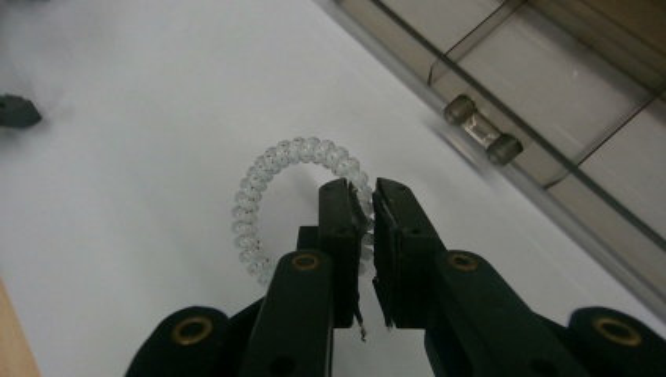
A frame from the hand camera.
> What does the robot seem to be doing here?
It seems to be picking up or placing a clear coiled hair tie on a white surface.
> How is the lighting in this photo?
Fairly dim, with soft shadows
> The spot at pixel x=154, y=195 nearer to the lens than the spot at pixel x=481, y=129?
No.
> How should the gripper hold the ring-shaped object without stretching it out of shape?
Pinch one side gently
